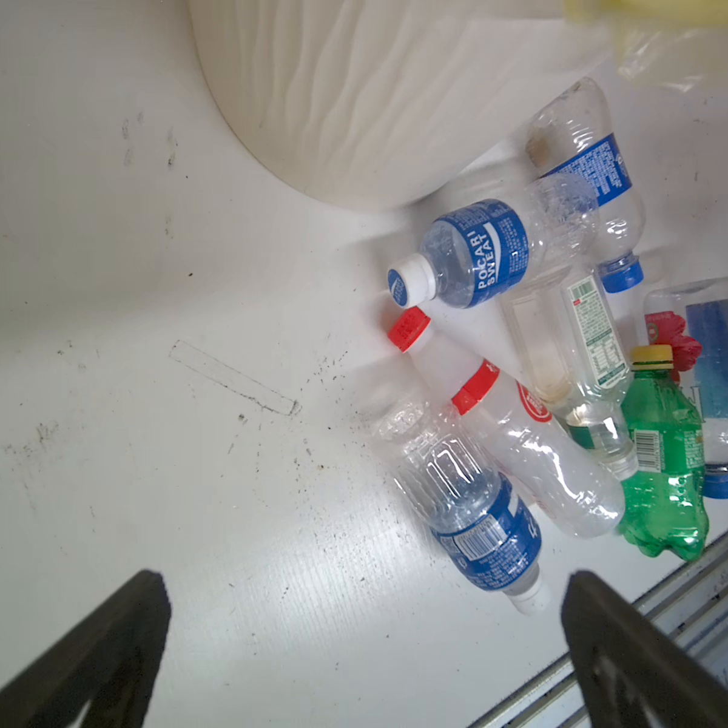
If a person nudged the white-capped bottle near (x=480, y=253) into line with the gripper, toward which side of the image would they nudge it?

Left.

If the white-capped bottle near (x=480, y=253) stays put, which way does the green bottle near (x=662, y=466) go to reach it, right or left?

Left.

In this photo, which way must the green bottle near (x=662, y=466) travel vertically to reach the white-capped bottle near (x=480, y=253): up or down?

Up.

